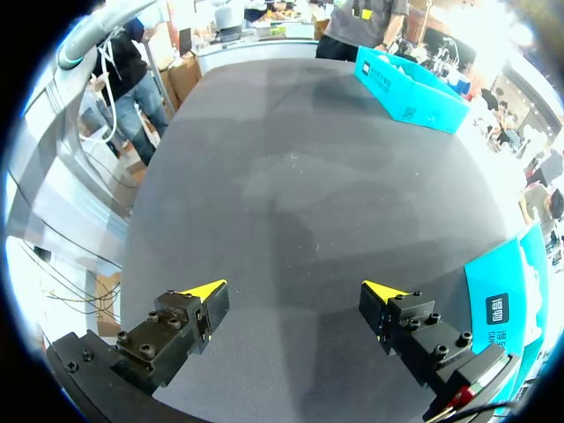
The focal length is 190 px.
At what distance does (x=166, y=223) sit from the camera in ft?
0.875

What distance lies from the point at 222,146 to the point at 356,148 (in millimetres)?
278

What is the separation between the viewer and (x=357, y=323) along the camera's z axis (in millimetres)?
208

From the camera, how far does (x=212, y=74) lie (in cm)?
57.8

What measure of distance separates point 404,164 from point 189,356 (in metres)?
0.521

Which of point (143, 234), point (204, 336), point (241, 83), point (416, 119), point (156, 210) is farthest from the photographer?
point (241, 83)

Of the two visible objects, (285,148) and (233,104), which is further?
(233,104)

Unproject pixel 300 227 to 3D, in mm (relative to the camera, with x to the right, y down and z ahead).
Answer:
(8, 16, 269)

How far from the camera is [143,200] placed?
0.942 feet

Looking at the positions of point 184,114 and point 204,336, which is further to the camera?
point 184,114

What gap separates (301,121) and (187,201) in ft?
0.980

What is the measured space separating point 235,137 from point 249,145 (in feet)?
0.163

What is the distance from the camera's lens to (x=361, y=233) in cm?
26.7

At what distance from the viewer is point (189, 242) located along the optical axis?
0.254m

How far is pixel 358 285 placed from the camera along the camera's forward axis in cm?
23.3

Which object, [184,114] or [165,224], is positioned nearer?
[165,224]

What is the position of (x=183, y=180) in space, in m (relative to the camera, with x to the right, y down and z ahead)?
(-0.214, -0.071, 0.308)

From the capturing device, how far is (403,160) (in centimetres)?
34.3

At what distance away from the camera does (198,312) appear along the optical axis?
7.2 centimetres

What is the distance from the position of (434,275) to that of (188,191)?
1.498 ft

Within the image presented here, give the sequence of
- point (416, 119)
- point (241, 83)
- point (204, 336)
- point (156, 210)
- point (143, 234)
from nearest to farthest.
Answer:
point (204, 336), point (143, 234), point (156, 210), point (416, 119), point (241, 83)

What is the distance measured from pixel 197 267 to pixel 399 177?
39.0 centimetres

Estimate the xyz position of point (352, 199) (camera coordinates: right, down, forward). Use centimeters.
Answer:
(9.6, -2.8, 29.3)
